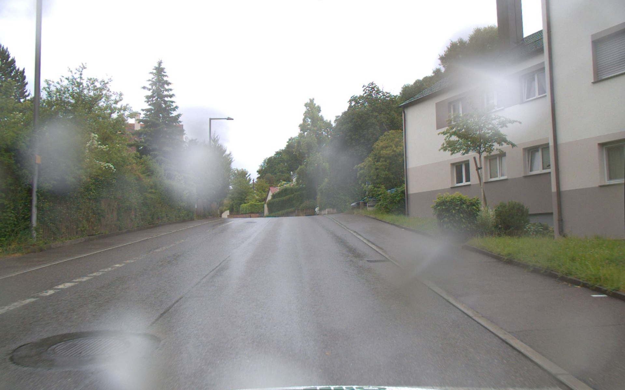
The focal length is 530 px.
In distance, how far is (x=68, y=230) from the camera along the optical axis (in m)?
15.9

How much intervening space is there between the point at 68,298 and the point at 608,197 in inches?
518

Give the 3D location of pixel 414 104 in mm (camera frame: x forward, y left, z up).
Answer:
(27020, -4999, 4310)

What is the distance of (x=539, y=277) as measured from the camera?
8879mm

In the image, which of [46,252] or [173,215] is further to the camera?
[173,215]

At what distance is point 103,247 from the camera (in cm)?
1549

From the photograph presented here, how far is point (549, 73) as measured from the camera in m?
15.8

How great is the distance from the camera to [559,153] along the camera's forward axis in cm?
1536

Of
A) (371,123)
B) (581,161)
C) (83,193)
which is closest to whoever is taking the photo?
(581,161)

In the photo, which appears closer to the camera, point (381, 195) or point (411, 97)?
point (411, 97)

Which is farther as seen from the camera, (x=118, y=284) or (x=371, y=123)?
(x=371, y=123)

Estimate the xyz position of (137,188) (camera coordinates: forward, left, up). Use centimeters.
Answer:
(2231, 765, 15)

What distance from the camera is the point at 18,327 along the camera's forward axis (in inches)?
244

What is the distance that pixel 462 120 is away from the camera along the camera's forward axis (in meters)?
19.6

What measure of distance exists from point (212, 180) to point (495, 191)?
77.6 ft

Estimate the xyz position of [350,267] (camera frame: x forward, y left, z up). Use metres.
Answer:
(11.16, -0.70, -1.53)

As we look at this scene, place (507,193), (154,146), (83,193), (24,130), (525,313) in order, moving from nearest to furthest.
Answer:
(525,313) → (24,130) → (83,193) → (507,193) → (154,146)

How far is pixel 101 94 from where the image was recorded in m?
24.8

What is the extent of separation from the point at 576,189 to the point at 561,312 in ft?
31.9

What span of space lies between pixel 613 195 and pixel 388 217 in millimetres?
12608

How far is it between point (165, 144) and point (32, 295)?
2533cm

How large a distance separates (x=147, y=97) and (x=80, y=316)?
92.4 ft

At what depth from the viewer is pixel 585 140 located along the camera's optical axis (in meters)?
14.7
